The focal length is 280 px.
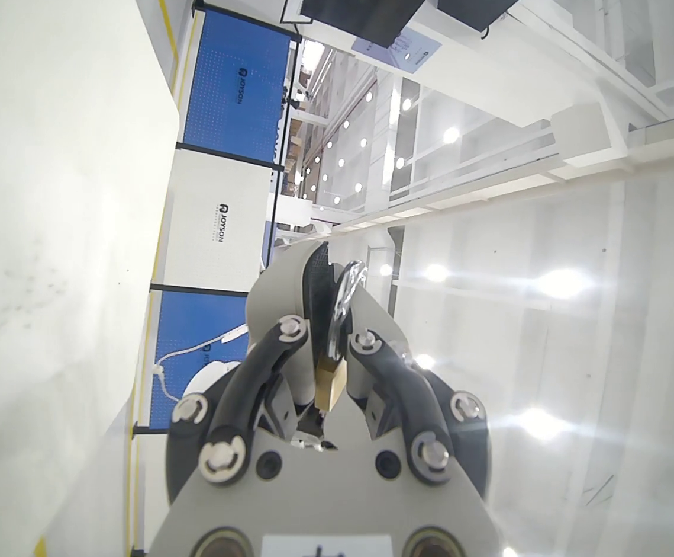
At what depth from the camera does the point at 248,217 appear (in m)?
3.042

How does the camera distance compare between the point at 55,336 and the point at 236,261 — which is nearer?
the point at 55,336

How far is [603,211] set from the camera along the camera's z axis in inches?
209.01

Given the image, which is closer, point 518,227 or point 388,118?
point 518,227

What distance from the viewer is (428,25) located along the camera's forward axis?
2689 mm

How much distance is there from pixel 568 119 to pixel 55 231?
17.902ft

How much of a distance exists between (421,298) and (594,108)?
21.435ft

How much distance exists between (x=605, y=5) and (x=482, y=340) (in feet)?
23.458

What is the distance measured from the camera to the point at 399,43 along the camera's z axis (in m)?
2.933

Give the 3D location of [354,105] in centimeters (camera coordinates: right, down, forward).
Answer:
(68.6, -688.5, 1090.4)

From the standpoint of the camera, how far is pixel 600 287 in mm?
5421

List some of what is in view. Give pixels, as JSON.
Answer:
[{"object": "lock", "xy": [329, 385]}]

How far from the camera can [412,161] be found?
29.814 ft

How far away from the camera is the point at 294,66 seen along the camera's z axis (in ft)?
9.799

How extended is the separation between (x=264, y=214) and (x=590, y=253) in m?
6.535

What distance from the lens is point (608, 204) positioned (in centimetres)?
524.0

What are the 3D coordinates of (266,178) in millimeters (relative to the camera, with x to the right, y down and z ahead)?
(-772, -1094, 3045)

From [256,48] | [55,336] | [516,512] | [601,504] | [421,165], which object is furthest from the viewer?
[421,165]
